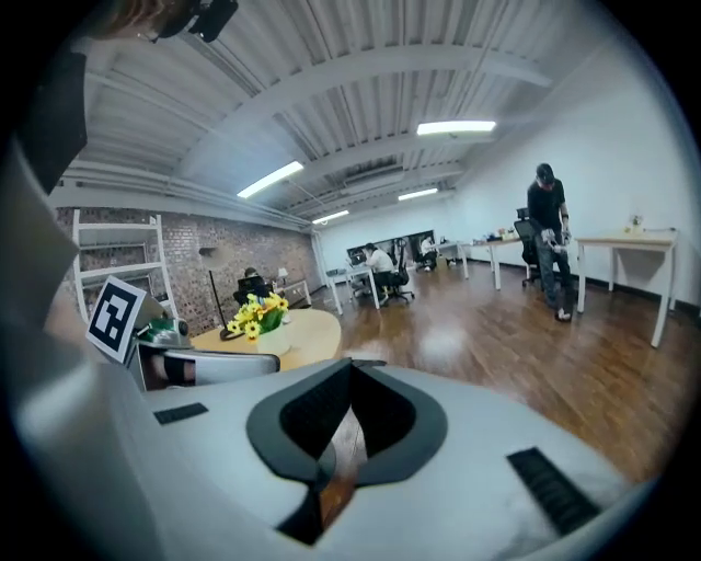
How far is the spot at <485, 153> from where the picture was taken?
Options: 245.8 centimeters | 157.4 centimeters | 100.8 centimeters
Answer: 245.8 centimeters
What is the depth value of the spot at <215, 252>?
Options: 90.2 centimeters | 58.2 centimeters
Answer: 58.2 centimeters
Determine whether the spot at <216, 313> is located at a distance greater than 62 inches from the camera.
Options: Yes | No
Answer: Yes
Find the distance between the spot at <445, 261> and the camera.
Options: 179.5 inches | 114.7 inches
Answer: 179.5 inches
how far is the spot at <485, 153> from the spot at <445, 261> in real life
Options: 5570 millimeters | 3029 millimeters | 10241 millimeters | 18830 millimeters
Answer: 3029 millimeters
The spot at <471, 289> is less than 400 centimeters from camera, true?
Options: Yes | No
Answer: Yes
